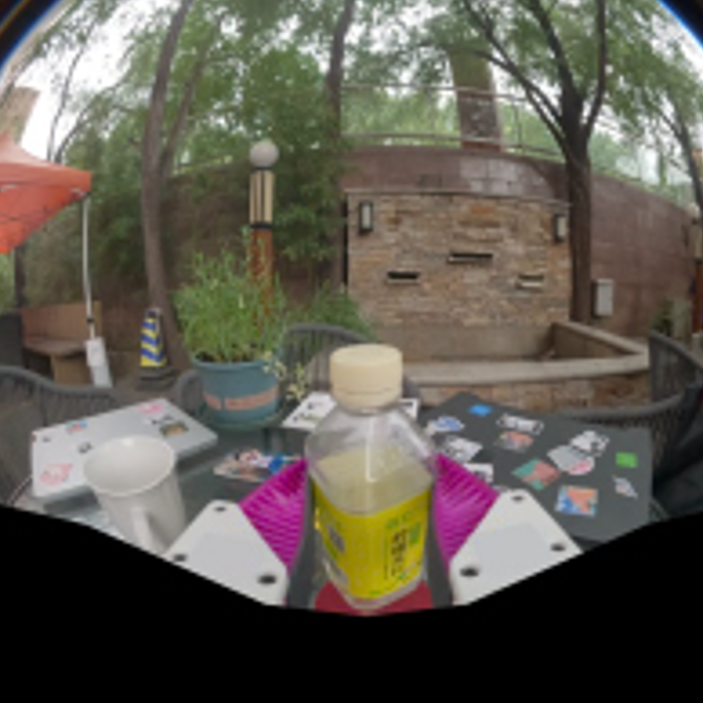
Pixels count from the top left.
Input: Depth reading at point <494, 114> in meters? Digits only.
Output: 2.58
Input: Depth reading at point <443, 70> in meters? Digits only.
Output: 2.48
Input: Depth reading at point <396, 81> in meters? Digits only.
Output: 2.59
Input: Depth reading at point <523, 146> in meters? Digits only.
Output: 2.65
